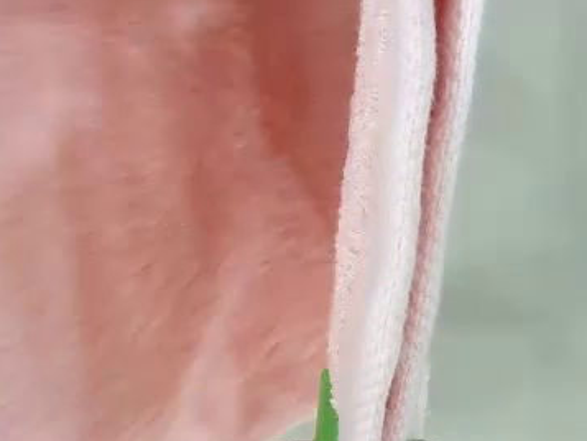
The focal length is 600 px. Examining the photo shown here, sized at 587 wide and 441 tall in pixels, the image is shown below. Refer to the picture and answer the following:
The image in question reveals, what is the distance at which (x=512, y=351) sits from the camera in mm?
519

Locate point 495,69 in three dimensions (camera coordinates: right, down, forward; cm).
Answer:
(16.7, -12.8, 47.1)

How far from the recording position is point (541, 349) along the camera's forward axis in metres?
0.511

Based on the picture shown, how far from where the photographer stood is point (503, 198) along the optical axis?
492mm

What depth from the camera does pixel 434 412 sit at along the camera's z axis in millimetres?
552

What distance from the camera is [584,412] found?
20.17 inches

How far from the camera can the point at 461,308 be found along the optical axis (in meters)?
0.523

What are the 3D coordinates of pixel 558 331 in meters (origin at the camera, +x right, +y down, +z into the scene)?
(0.242, 0.102, 0.503)

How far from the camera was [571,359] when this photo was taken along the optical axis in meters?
0.505

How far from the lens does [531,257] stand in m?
0.496

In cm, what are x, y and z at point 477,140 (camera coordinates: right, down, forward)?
(15.5, -6.9, 48.8)

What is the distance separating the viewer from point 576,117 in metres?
0.461
